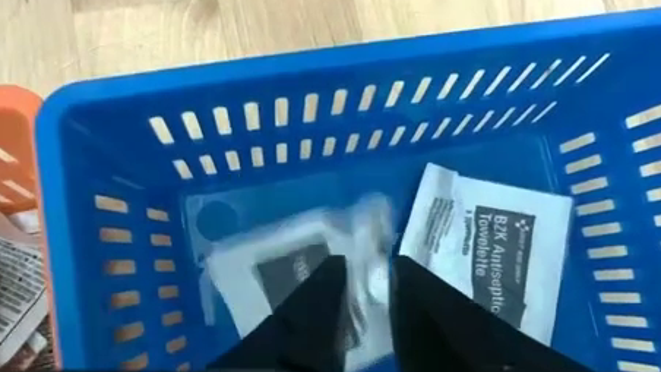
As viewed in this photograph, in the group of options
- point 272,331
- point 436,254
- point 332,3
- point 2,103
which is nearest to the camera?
point 272,331

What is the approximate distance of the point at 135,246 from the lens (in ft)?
0.352

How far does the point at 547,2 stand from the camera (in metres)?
0.168

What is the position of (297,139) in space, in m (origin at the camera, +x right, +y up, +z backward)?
(-0.008, 0.012, -0.122)

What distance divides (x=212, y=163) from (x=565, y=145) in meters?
0.106

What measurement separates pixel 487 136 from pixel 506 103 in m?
0.021

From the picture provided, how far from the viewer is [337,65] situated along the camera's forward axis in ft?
0.311

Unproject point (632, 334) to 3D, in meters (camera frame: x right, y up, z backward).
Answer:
(0.088, -0.043, -0.137)

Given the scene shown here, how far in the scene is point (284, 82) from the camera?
0.096 m

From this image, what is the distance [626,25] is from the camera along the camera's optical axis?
0.105m

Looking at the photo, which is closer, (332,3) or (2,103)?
(2,103)

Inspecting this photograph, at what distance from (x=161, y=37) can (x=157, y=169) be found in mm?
56

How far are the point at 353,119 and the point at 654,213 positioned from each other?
0.278 feet

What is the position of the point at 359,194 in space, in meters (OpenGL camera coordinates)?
(0.008, -0.002, -0.143)

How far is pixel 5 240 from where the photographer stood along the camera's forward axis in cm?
12.4

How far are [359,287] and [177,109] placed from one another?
70 millimetres

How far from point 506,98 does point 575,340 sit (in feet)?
0.262

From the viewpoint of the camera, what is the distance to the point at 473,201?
0.140 meters

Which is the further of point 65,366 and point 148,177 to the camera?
point 148,177

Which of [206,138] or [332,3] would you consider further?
[332,3]

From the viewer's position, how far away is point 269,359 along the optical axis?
0.060 metres

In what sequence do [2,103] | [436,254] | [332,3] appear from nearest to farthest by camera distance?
[2,103]
[436,254]
[332,3]

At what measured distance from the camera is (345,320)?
86mm
